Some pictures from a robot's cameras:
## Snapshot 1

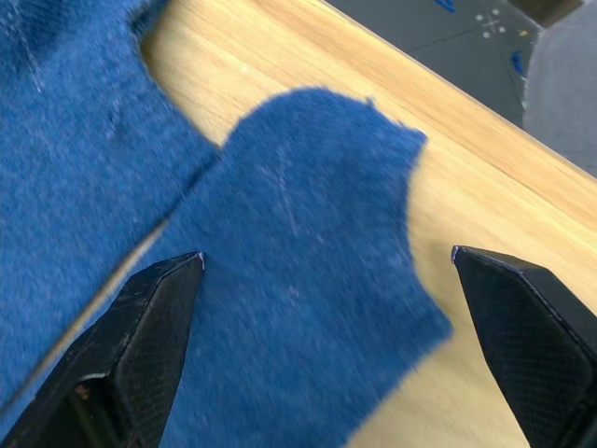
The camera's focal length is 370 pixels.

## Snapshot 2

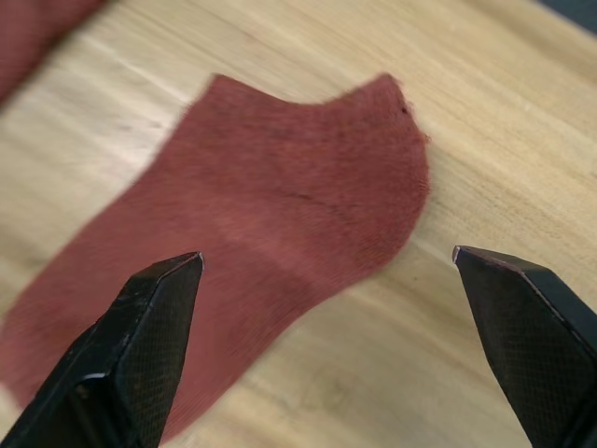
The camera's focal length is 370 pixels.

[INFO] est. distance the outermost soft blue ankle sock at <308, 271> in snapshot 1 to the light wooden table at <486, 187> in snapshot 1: 2.6 inches
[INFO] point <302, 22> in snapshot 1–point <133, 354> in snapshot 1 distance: 4.1 inches
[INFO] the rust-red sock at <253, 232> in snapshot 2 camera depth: 5.4 inches
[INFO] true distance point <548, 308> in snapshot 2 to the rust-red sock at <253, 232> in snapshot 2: 3.8 inches
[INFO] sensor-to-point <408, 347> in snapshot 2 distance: 5.6 inches
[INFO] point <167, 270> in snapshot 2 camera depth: 3.3 inches
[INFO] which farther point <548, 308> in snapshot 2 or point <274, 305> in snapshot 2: Point <274, 305> in snapshot 2
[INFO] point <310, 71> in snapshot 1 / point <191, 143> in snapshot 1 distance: 1.7 inches
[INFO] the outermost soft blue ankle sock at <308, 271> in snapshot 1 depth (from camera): 4.1 inches
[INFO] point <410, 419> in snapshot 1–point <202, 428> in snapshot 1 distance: 2.4 inches
